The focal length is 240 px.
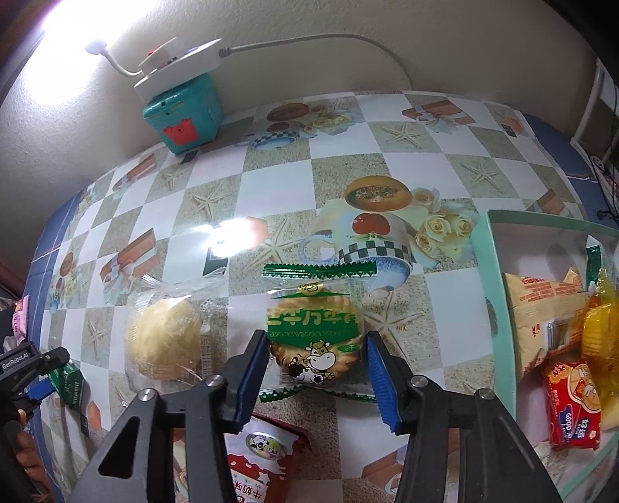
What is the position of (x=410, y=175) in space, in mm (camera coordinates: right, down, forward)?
(84, -85, 183)

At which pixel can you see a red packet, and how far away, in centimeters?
[263,461], 9.0 centimeters

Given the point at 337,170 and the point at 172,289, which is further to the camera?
the point at 337,170

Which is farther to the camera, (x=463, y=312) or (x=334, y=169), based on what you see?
(x=334, y=169)

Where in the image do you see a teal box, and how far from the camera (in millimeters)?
(182,112), 196 millimeters

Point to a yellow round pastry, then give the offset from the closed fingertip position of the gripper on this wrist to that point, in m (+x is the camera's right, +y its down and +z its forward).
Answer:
(165, 341), offset (-0.085, 0.002, -0.018)

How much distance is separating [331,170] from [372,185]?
0.129ft

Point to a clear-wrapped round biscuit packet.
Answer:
[315, 333]

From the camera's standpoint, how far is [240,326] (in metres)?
0.15

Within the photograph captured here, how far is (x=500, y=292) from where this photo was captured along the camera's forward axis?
106mm

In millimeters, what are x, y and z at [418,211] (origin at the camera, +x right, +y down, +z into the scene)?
(81, -48, 167)

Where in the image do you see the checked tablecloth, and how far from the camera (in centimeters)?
[271,186], 19.6 centimeters

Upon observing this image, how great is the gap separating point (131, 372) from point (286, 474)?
0.356 ft

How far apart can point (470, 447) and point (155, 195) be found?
0.33 metres

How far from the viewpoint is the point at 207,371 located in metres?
0.13

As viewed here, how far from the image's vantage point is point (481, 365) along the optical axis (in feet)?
0.38

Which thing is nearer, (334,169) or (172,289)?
(172,289)

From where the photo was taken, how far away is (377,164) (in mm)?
193

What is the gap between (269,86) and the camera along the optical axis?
247 mm

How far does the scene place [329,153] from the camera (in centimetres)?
20.5

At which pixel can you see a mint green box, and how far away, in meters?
[488,279], 0.124 meters

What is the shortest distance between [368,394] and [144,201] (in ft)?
0.99

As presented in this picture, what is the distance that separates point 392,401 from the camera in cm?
6.6
